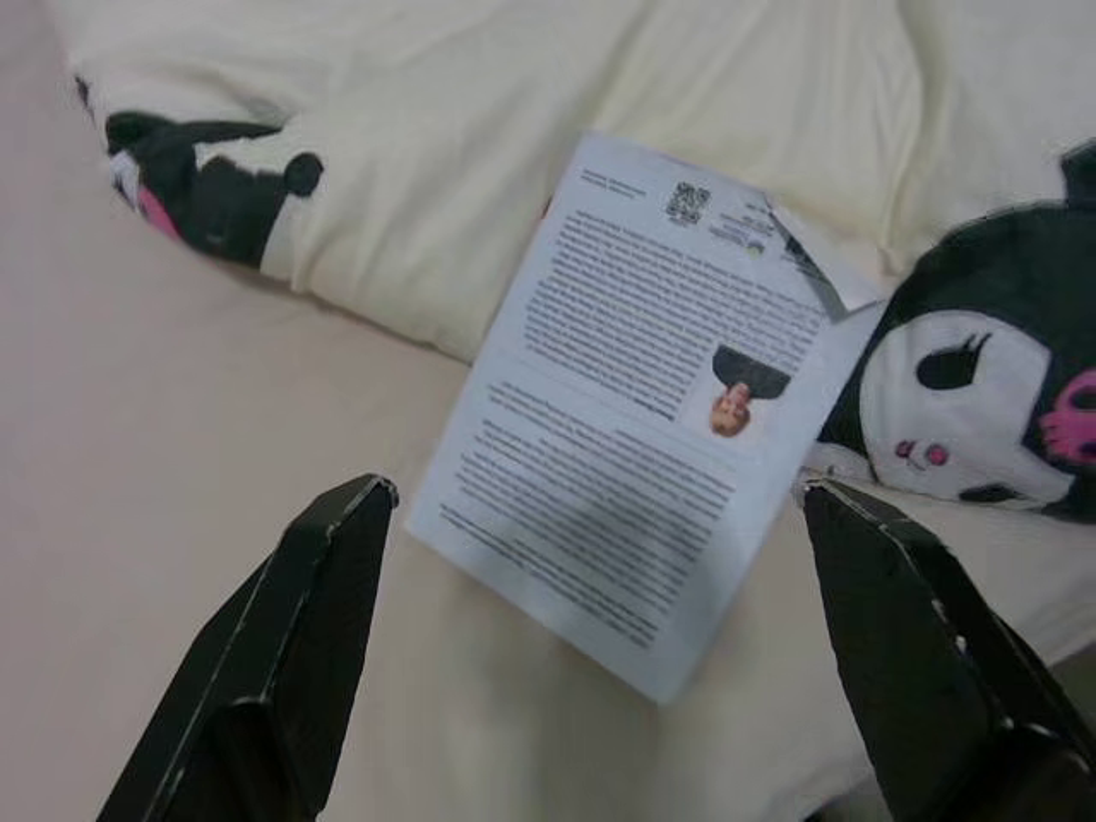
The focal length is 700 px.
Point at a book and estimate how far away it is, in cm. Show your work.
Location: (672, 350)
Endpoints: (530, 614), (751, 189)
Span in pixels = √((751 - 530)² + (614 - 189)²) = 479 px
Real span ≈ 19.8 cm
Depth = focal length · real span / span in pixels = 700 · 19.8 / 479 = 28.9 cm
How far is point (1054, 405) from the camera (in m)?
0.252
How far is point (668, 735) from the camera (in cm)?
28.2
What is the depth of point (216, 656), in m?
0.070
